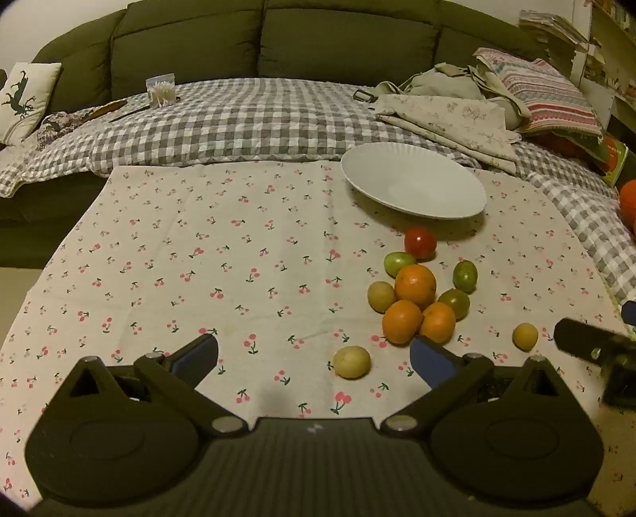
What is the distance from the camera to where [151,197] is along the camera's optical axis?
15.40 inches

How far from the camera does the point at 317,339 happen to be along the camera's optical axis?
0.791 feet

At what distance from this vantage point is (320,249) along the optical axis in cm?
31.9

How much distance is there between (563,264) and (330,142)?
40.9 cm

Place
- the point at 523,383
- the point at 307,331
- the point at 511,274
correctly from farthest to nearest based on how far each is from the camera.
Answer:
the point at 511,274
the point at 307,331
the point at 523,383

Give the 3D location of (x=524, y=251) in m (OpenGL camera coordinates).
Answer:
(0.289, 0.022, -0.333)

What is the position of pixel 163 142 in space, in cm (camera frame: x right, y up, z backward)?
(-26.1, 21.7, -43.3)

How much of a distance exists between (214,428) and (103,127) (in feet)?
2.312

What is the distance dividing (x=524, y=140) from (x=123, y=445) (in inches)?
33.00

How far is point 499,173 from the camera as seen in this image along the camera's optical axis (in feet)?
1.473

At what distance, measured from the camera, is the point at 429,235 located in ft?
1.014

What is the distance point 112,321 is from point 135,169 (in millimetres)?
318

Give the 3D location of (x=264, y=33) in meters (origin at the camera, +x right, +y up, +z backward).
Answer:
(-0.162, 0.762, -0.732)

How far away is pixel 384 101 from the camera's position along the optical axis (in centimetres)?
54.6

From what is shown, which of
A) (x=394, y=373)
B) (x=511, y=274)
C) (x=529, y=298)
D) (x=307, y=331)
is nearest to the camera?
(x=394, y=373)

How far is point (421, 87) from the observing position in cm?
63.1

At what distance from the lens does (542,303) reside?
10.64 inches

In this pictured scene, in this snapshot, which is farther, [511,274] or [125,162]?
[125,162]

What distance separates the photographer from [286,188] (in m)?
0.406

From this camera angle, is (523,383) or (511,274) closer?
(523,383)

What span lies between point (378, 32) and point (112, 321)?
0.998 m

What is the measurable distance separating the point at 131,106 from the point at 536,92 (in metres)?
1.116

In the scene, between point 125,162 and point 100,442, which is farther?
point 125,162
